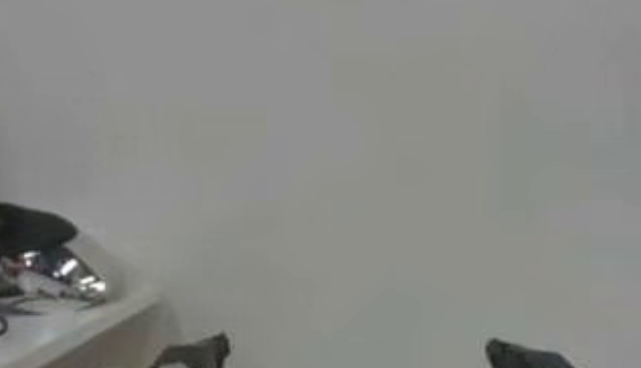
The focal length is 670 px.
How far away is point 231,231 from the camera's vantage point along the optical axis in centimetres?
76.7

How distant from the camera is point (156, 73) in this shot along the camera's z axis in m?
0.789

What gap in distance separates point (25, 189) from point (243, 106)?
0.308 m

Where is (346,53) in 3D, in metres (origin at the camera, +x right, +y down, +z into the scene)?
(0.029, -0.142, 0.731)

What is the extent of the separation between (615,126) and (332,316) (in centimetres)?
35.6

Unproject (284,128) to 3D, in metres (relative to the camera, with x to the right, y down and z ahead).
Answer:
(-0.040, -0.062, 0.749)

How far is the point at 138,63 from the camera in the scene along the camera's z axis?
0.796 meters

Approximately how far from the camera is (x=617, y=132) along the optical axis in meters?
0.662

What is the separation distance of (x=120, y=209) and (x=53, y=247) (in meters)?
0.093

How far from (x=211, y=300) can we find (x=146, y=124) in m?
0.220

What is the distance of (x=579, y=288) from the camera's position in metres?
0.672

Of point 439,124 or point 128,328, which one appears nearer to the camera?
point 439,124

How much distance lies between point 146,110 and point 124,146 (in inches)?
2.05

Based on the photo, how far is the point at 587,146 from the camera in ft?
2.194

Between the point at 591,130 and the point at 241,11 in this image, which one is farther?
the point at 241,11

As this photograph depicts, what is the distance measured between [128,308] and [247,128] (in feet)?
0.773

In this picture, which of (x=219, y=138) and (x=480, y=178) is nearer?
(x=480, y=178)

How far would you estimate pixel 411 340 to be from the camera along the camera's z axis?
71.5cm

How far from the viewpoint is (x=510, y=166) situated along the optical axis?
0.688 metres

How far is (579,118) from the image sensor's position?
26.42 inches

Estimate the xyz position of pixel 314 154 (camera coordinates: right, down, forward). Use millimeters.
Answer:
(-6, -32, 741)
